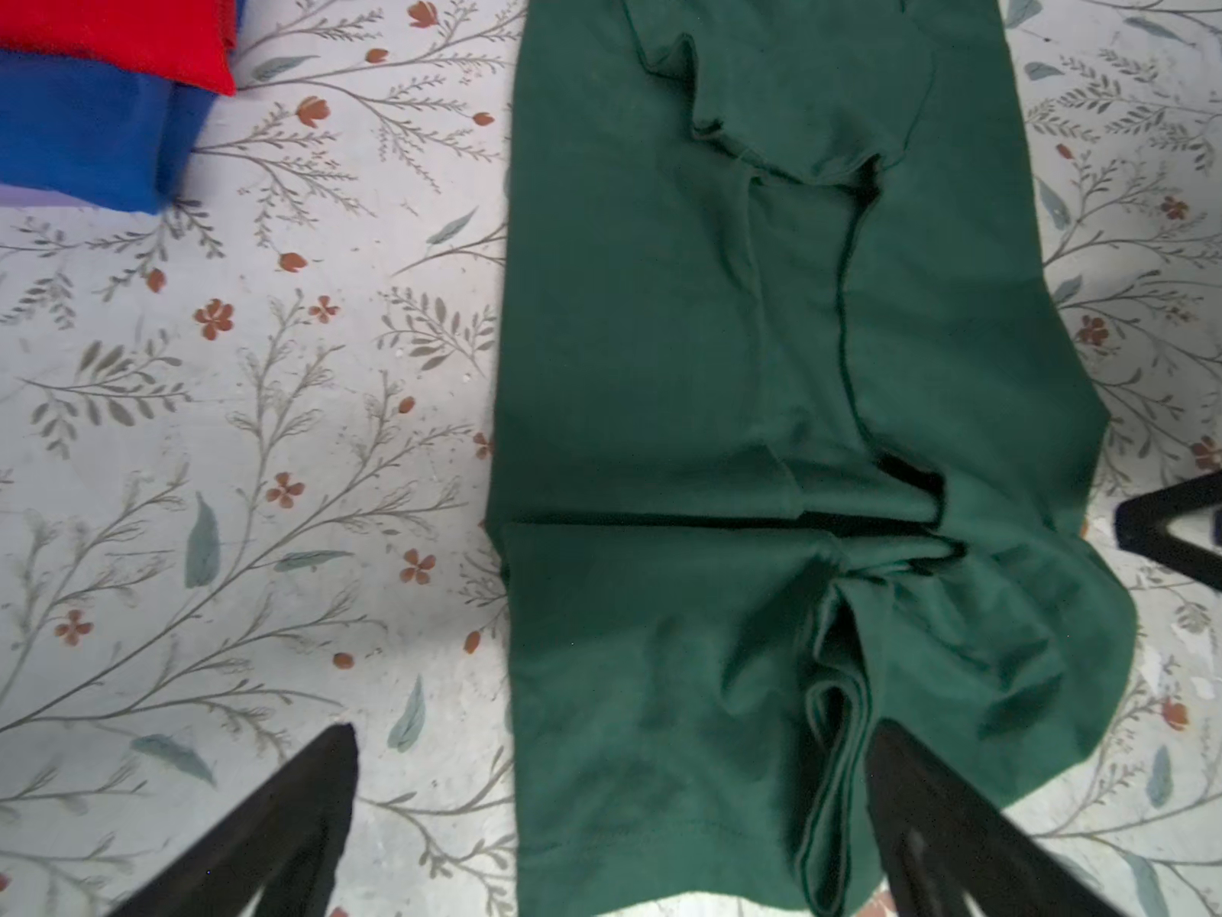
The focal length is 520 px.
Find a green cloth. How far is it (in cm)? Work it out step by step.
Position in the image: (800, 412)
Edge pixels: (496, 459), (1095, 453)
Apparent size = sqrt((1095 - 496)^2 + (459 - 453)^2) = 599 px
True size: about 26.8 cm
Distance = focal length * true size / apparent size = 520 * 26.8 / 599 = 23.3 cm
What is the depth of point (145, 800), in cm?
18.6
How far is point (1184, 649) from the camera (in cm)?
22.7
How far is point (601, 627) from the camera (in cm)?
20.0
